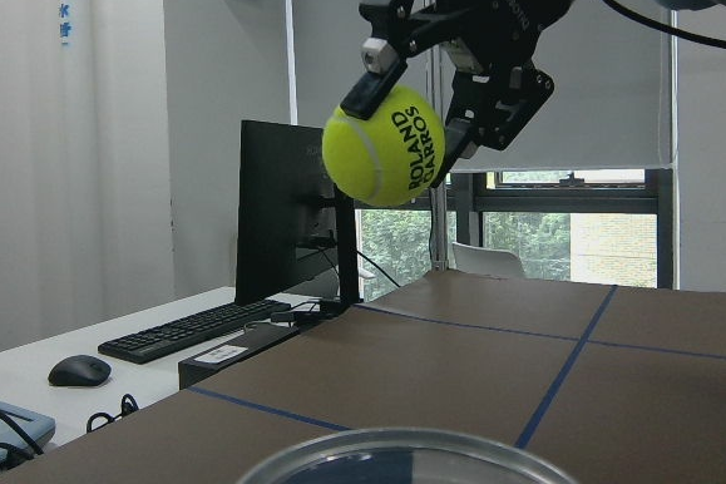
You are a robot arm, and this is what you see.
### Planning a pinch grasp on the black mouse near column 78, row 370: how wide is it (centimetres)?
5.7

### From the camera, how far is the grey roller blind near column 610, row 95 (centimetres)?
233.3

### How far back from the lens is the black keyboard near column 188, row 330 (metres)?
1.256

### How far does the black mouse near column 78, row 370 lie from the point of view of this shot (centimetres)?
101.0

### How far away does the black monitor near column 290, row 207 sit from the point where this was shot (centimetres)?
112.2

